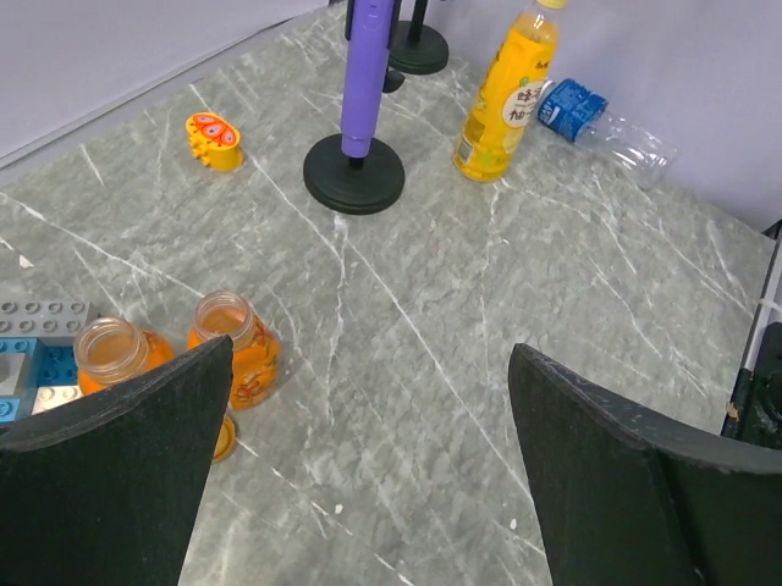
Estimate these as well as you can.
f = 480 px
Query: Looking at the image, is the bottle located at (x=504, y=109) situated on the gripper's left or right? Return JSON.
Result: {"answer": "right"}
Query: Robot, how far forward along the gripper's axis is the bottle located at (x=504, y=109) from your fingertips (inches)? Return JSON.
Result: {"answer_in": 15}
